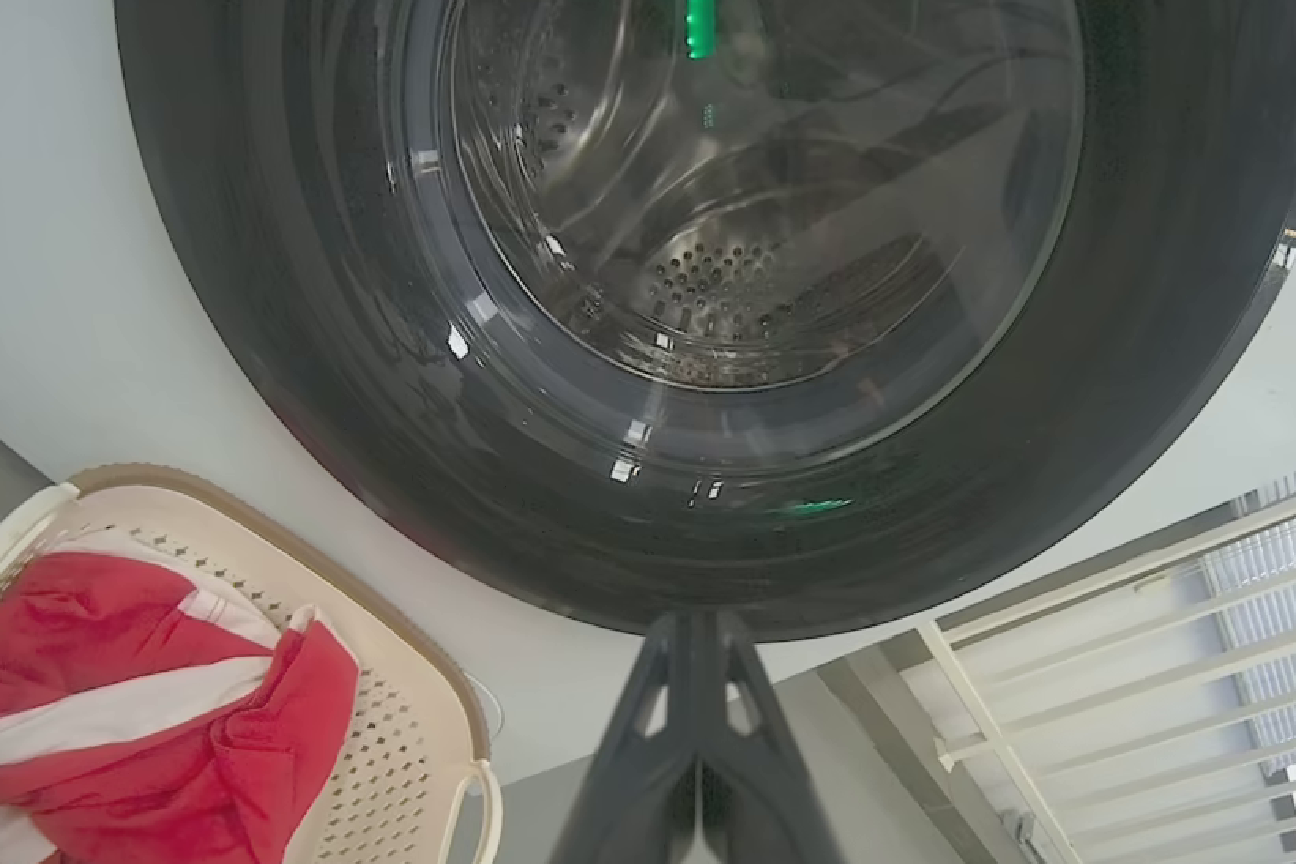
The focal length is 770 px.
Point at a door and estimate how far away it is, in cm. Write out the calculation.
Location: (317, 350)
Endpoints: (201, 299), (1273, 299)
Size in the image = 1273 - 201 = 1072 px
Real size ≈ 49.1 cm
Depth = focal length · real size / size in the image = 770 · 49.1 / 1072 = 35.3 cm
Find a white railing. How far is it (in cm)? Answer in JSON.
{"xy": [1203, 713], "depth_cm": 161.6}
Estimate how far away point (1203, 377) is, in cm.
34.5
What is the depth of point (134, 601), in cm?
40.1
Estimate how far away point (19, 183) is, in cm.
36.2
